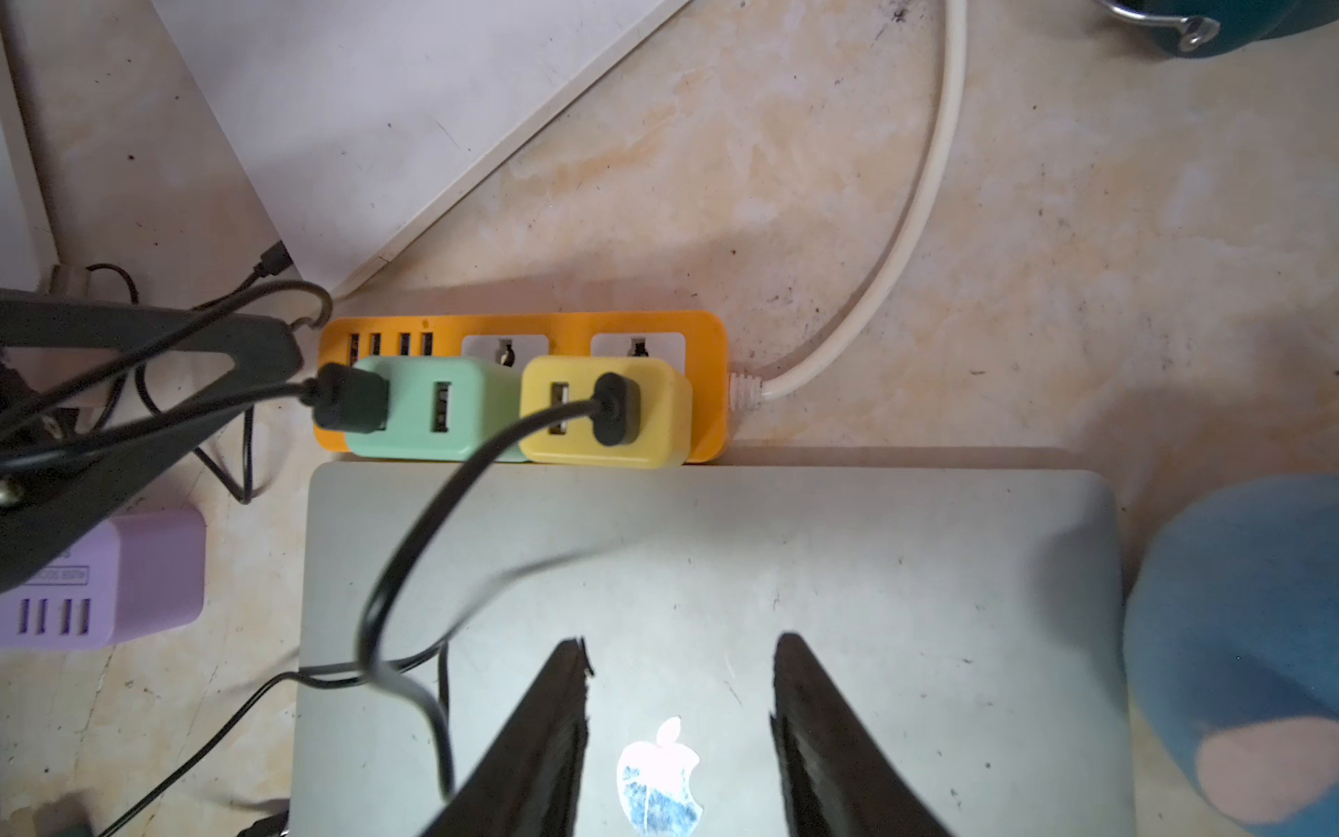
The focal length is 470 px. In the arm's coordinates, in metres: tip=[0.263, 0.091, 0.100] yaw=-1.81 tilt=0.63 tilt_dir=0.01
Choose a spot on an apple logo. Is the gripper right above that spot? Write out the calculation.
Apple logo: at (657, 786)
Going straight down, the gripper lands at: (711, 595)
Offset right in the picture ≈ -0.019 m
Offset up in the picture ≈ -0.062 m
Picture right, in the arm's axes = (cos(yaw), sin(yaw)) = (cos(-1.81), sin(-1.81)) = (-0.237, -0.972)
Picture up, in the arm's axes = (-sin(yaw), cos(yaw)) = (0.972, -0.237)
Move = offset right · picture right + offset up · picture up = -0.019 · (-0.237, -0.972) + (-0.062) · (0.972, -0.237) = (-0.056, 0.033) m
Goal = tip + move = (0.263, 0.091) + (-0.056, 0.033) = (0.207, 0.124) m
Length of the move = √((-0.056)² + 0.033²) = 0.065 m
Lined up (within 0.02 m)? 0.065 ≥ 0.02, so no
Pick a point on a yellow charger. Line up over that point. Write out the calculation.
Yellow charger: at (555, 379)
Going straight down, the gripper lands at: (711, 595)
Offset right in the picture ≈ -0.035 m
Offset up in the picture ≈ 0.062 m
Picture right, in the arm's axes = (cos(yaw), sin(yaw)) = (cos(-1.81), sin(-1.81)) = (-0.237, -0.972)
Picture up, in the arm's axes = (-sin(yaw), cos(yaw)) = (0.972, -0.237)
Move = offset right · picture right + offset up · picture up = -0.035 · (-0.237, -0.972) + 0.062 · (0.972, -0.237) = (0.069, 0.019) m
Goal = tip + move = (0.263, 0.091) + (0.069, 0.019) = (0.332, 0.110) m
Length of the move = √(0.069² + 0.019²) = 0.072 m
Lined up already (within 0.02 m)? 0.072 ≥ 0.02, so no
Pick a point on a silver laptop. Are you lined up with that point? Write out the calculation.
Silver laptop: at (941, 579)
Going straight down, the gripper lands at: (711, 595)
Offset right in the picture ≈ 0.078 m
Offset up in the picture ≈ 0.008 m
Picture right, in the arm's axes = (cos(yaw), sin(yaw)) = (cos(-1.81), sin(-1.81)) = (-0.237, -0.972)
Picture up, in the arm's axes = (-sin(yaw), cos(yaw)) = (0.972, -0.237)
Move = offset right · picture right + offset up · picture up = 0.078 · (-0.237, -0.972) + 0.008 · (0.972, -0.237) = (-0.011, -0.078) m
Goal = tip + move = (0.263, 0.091) + (-0.011, -0.078) = (0.252, 0.013) m
Length of the move = √((-0.011)² + (-0.078)²) = 0.079 m
Lined up (within 0.02 m)? 0.079 ≥ 0.02, so no
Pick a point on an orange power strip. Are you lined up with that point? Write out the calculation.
Orange power strip: at (356, 338)
Going straight down, the gripper lands at: (711, 595)
Offset right in the picture ≈ -0.140 m
Offset up in the picture ≈ 0.088 m
Picture right, in the arm's axes = (cos(yaw), sin(yaw)) = (cos(-1.81), sin(-1.81)) = (-0.237, -0.972)
Picture up, in the arm's axes = (-sin(yaw), cos(yaw)) = (0.972, -0.237)
Move = offset right · picture right + offset up · picture up = -0.140 · (-0.237, -0.972) + 0.088 · (0.972, -0.237) = (0.119, 0.115) m
Goal = tip + move = (0.263, 0.091) + (0.119, 0.115) = (0.382, 0.206) m
Length of the move = √(0.119² + 0.115²) = 0.165 m
Lined up (within 0.02 m)? 0.165 ≥ 0.02, so no
